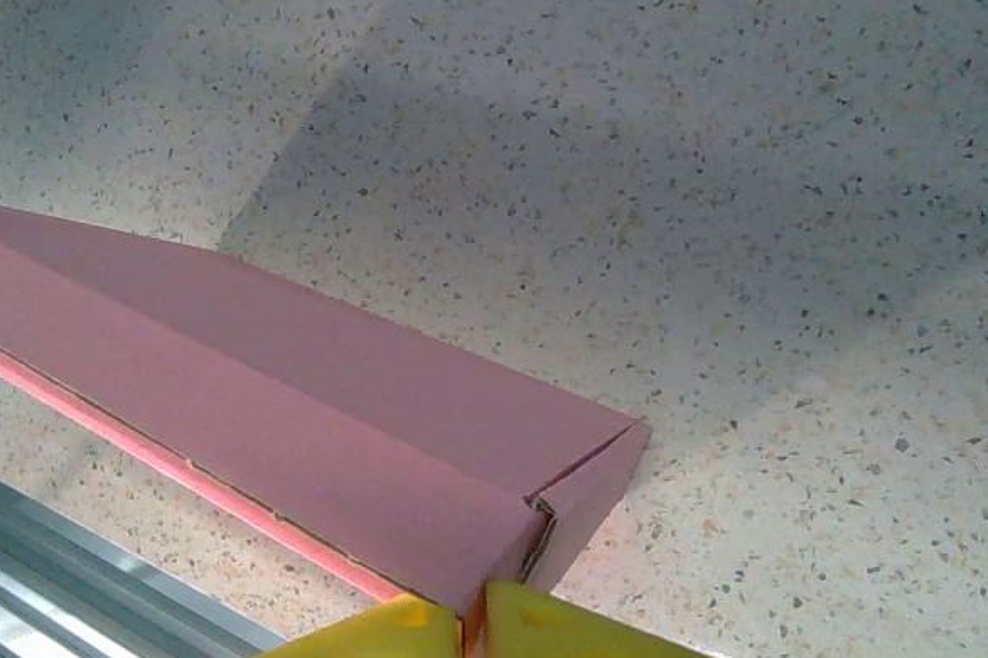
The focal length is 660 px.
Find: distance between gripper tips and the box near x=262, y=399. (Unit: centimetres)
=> 5 centimetres
